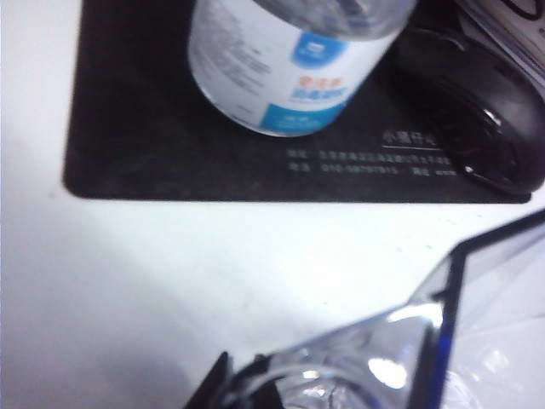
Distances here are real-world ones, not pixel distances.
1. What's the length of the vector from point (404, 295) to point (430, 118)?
106 mm.
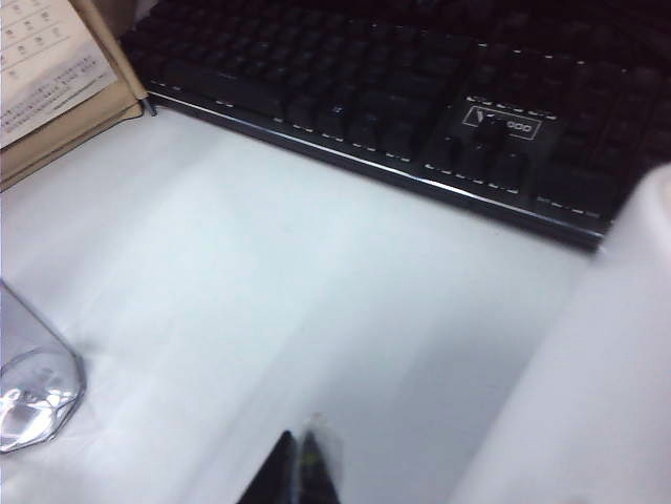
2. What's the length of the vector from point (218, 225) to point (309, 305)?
91 mm.
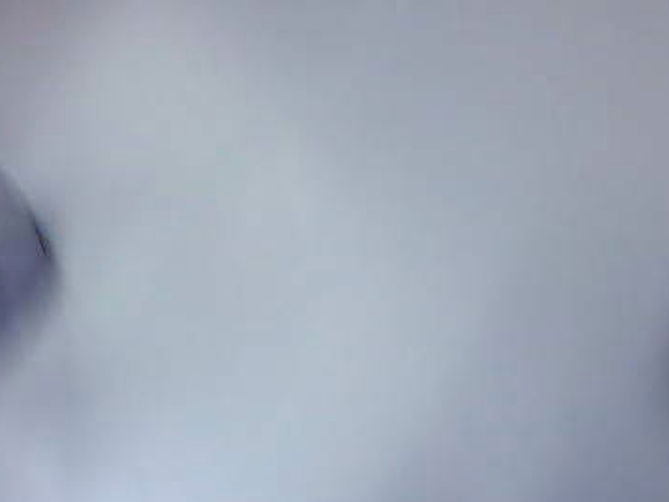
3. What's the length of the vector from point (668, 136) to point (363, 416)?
111 mm.
